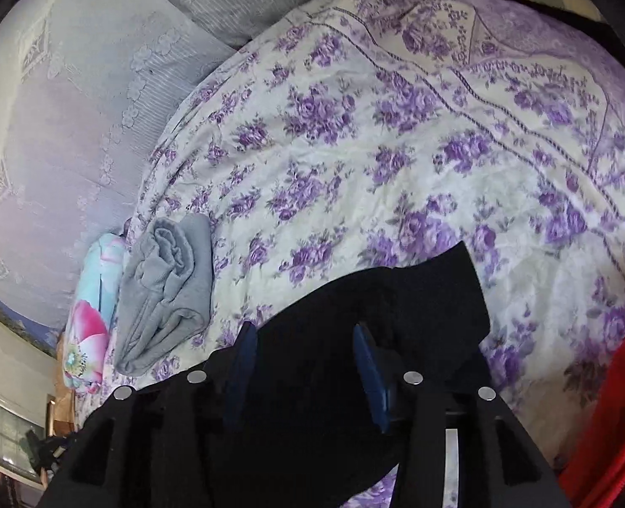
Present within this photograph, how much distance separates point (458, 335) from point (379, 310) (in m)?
0.047

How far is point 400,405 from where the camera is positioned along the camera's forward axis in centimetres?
6.6

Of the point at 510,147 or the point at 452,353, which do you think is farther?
the point at 510,147

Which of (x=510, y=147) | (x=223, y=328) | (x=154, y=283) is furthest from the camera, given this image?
(x=154, y=283)

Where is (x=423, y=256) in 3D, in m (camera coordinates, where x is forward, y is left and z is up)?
(0.154, -0.070, -0.001)

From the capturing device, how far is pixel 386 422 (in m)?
0.064

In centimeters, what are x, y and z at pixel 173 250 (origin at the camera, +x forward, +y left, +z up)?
(28.0, 16.7, 0.6)

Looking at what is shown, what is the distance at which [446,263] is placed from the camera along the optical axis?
0.135 m

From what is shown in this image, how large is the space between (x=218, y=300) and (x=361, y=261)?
0.164 metres

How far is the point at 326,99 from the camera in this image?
268mm

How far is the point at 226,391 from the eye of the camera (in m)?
0.070

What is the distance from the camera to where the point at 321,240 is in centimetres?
21.6

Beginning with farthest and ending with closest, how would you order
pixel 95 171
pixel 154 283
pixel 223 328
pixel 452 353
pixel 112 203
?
pixel 112 203 > pixel 95 171 > pixel 154 283 > pixel 223 328 > pixel 452 353

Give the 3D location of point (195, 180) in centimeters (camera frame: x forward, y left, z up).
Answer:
(39.2, 19.5, 12.5)

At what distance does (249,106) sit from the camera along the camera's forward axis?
12.00 inches

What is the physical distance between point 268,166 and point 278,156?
0.018 m

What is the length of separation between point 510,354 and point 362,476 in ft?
0.339

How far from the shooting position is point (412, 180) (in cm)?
18.8

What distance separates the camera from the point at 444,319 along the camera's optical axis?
120mm

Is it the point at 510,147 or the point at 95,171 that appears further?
the point at 95,171

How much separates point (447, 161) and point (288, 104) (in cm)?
20.5

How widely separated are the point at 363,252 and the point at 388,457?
5.38 inches

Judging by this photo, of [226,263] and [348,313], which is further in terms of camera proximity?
[226,263]
